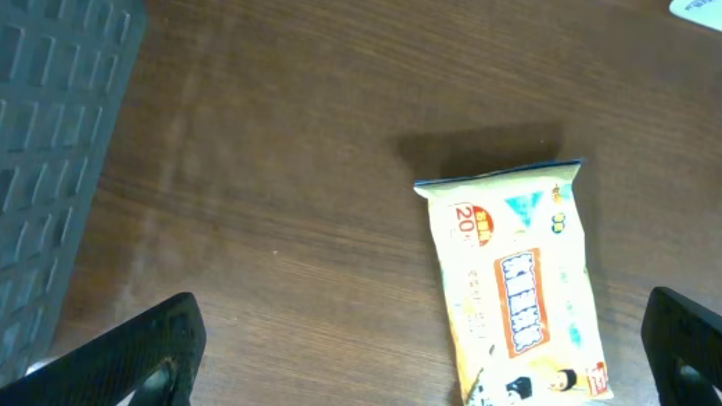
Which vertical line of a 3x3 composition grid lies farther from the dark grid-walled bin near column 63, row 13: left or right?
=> Right.
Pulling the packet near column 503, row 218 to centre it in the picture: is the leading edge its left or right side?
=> Left.
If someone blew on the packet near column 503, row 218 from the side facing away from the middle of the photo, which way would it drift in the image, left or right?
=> Left.
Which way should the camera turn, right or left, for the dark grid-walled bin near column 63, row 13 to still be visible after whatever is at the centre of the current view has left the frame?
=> Left.
